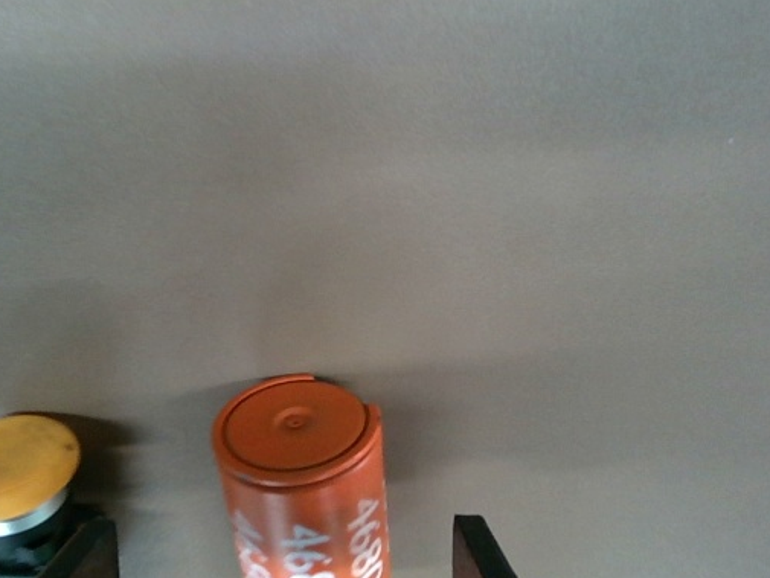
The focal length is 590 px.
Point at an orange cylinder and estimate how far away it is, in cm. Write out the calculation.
Pixel: (304, 533)
Opposite edges: (234, 526), (386, 517)
Size in pixels = √((386 - 234)² + (526 - 517)²) = 152 px
Real size ≈ 4.2 cm
Depth = focal length × real size / size in pixels = 590 × 4.2 / 152 = 16.3 cm
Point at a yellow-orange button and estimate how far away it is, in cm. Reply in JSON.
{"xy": [0, 473], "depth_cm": 16.5}
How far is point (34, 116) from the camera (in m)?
0.140
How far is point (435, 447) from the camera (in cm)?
18.9
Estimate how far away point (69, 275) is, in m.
0.160
